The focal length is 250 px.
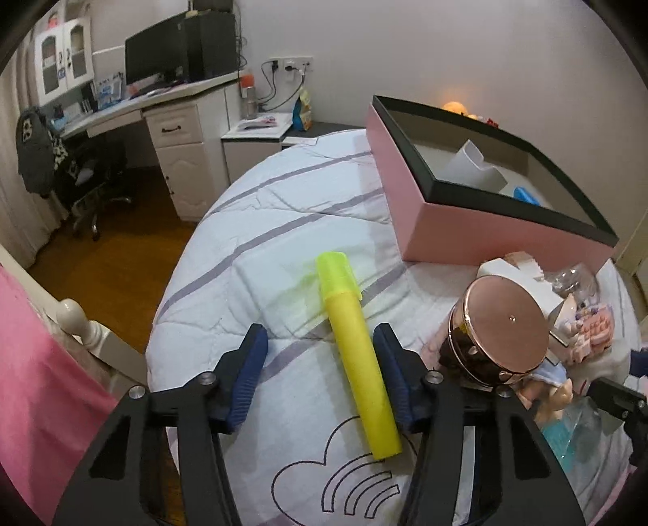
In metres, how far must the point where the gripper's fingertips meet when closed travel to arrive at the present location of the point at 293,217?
0.082

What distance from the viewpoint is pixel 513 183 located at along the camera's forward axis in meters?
0.254

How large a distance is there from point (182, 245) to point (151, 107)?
710 millimetres

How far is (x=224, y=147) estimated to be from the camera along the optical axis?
104.2cm

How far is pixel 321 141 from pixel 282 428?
0.950 feet

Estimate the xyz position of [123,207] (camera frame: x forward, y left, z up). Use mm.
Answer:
(1356, 1401, 422)

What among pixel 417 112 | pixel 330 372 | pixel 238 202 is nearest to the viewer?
pixel 330 372

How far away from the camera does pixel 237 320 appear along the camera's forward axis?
4.71 inches

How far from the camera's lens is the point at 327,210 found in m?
0.182

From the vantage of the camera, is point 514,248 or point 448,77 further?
point 448,77

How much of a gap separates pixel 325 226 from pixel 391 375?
0.110 m

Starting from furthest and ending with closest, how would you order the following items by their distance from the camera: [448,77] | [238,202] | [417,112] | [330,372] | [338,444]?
[448,77] > [417,112] > [238,202] > [330,372] > [338,444]

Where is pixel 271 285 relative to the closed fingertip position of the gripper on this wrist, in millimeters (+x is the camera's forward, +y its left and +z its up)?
(4, 25, 24)

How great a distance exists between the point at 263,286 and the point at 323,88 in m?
1.351

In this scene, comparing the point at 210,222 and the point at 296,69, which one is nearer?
the point at 210,222

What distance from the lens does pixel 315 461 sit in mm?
78

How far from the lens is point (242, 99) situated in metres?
1.063

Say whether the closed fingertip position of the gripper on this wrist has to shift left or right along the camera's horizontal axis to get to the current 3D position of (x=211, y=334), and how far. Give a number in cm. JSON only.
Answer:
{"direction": "left", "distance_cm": 5.3}

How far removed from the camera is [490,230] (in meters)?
0.129

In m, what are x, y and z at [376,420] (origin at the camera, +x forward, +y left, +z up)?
(0.081, -0.022, -0.060)

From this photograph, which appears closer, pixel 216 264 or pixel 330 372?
pixel 330 372

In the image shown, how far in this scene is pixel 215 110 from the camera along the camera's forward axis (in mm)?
891

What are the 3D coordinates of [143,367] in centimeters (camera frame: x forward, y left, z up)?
(47.1, 43.3, -25.4)

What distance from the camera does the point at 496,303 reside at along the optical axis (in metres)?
0.079

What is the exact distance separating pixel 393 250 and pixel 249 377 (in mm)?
117

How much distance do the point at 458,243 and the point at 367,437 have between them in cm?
12.3

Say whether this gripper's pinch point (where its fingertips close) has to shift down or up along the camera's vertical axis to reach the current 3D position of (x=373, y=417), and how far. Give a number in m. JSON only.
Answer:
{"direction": "down", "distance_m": 0.024}
